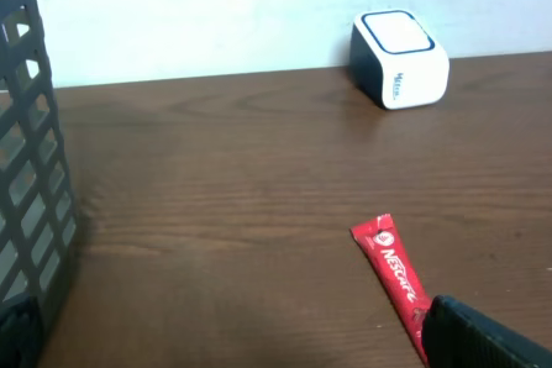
**Question:** which way to nudge the arm for the scanner located at column 399, row 57, left or right
**Answer:** right

**Question:** What's the remaining forward stroke to the scanner located at column 399, row 57?
**Answer:** 0.399 meters

